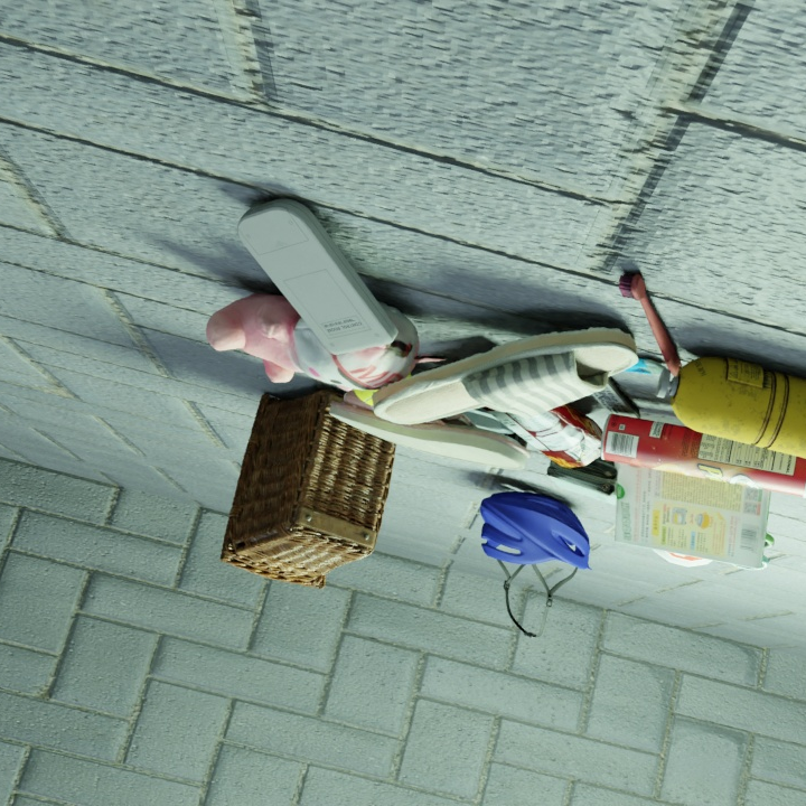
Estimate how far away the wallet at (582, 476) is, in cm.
138.3
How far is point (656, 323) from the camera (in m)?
0.86
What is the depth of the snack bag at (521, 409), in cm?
112.1
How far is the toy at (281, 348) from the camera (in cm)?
100.5
